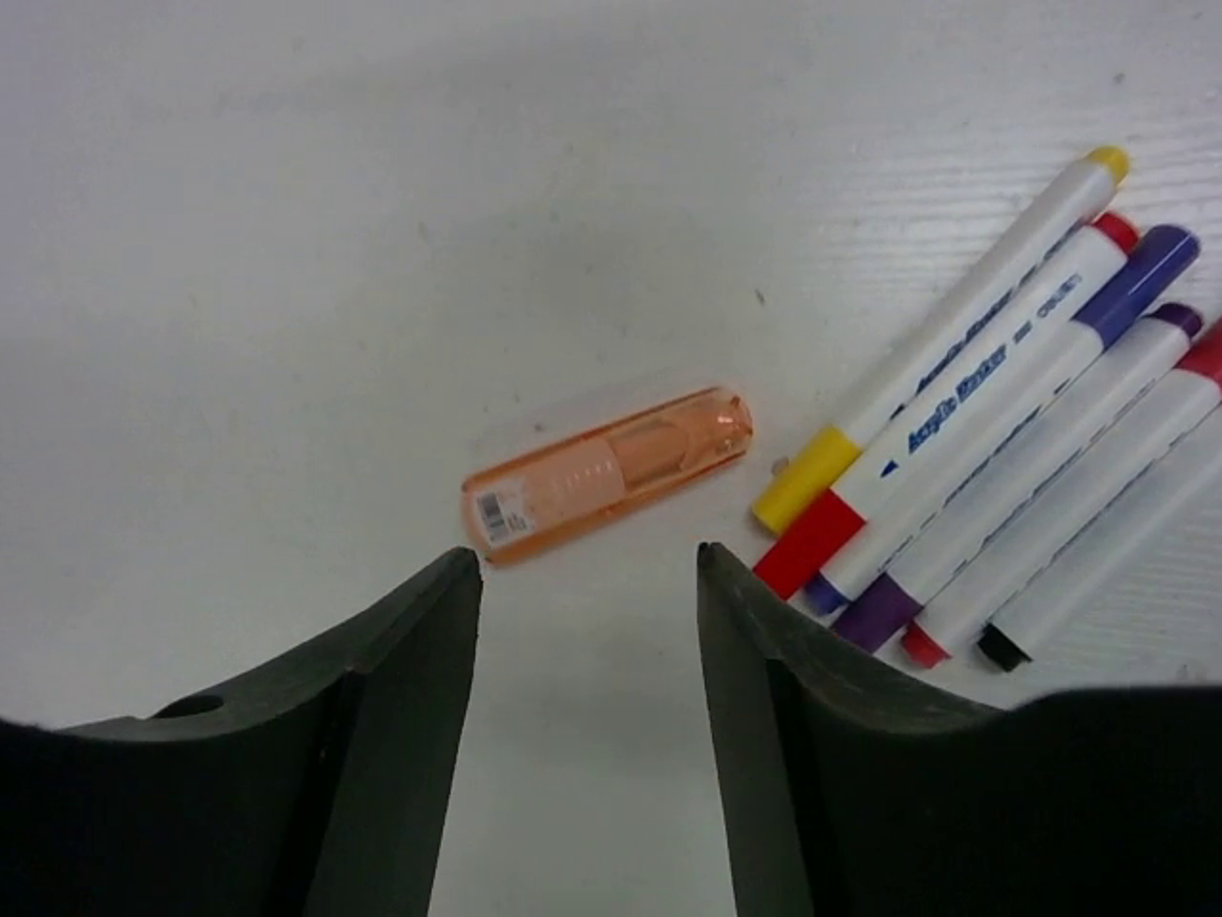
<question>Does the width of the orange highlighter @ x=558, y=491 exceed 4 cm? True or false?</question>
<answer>False</answer>
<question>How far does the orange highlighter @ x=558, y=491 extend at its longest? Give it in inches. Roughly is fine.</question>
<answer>close to 3 in</answer>
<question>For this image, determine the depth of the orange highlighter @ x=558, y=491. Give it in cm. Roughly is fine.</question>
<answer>The depth is 21 cm.</answer>
